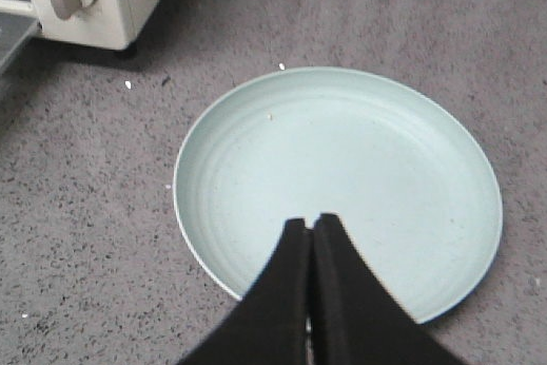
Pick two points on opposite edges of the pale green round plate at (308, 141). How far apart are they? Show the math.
True size ≈ 19.7 cm
Edges: (176, 168), (501, 211)
Size in pixels = √((501 - 176)² + (211 - 168)²) = 328 px
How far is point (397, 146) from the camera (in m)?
0.370
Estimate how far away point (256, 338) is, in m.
0.069
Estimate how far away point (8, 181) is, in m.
0.324
